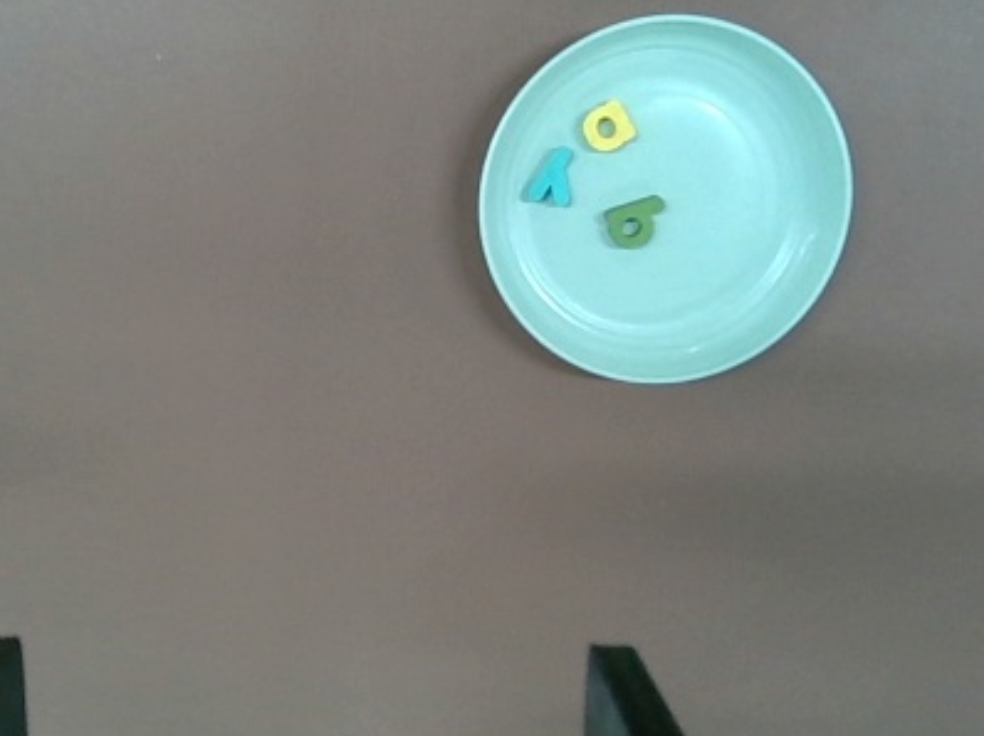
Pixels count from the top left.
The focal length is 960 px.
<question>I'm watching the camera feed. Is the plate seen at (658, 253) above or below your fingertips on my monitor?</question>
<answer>Above</answer>
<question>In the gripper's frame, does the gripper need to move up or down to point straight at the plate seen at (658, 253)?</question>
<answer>Up</answer>
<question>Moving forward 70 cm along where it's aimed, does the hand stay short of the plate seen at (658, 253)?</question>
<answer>No</answer>
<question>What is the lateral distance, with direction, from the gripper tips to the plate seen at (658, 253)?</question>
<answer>17.4 cm to the right</answer>
